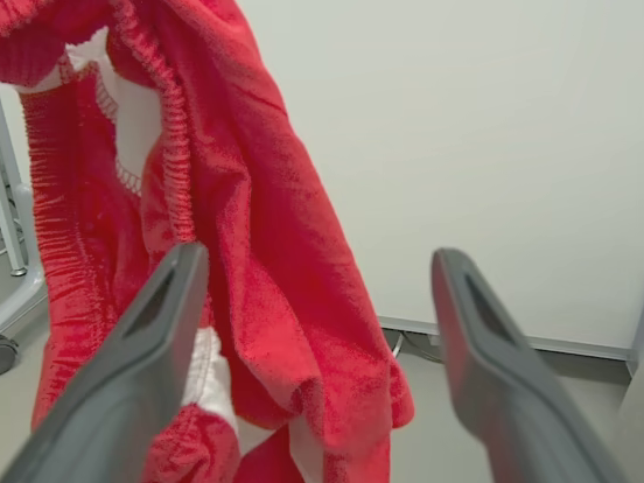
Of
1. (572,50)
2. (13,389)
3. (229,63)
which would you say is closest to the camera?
(229,63)

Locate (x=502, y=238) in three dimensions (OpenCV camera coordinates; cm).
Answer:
(23.5, -0.4, 74.4)

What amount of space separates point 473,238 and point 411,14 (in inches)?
11.57

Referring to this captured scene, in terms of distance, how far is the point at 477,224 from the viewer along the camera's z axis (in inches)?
29.24

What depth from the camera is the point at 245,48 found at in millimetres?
128

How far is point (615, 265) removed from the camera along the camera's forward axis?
723mm

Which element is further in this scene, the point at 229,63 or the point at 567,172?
the point at 567,172

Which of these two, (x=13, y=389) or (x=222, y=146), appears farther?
(x=13, y=389)

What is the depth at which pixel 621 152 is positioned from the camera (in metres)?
0.654

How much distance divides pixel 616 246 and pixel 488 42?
304 mm

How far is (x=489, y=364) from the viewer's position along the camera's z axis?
7.8 cm

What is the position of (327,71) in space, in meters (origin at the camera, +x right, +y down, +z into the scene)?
(0.006, -0.209, 0.697)

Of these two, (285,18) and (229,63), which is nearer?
(229,63)

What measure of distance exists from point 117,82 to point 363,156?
0.614 m

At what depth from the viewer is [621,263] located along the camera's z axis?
2.359ft

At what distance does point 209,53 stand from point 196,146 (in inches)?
0.84

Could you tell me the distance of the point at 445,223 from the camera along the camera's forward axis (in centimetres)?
75.5

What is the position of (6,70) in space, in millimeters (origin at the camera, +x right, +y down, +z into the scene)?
(-71, -38, 126)

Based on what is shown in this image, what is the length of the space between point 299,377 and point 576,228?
66.3cm

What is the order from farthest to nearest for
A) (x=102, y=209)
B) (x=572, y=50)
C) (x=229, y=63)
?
1. (x=572, y=50)
2. (x=102, y=209)
3. (x=229, y=63)

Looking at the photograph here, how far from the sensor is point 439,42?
0.648 metres

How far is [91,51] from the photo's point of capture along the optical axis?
135mm

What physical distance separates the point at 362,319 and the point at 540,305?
27.69 inches
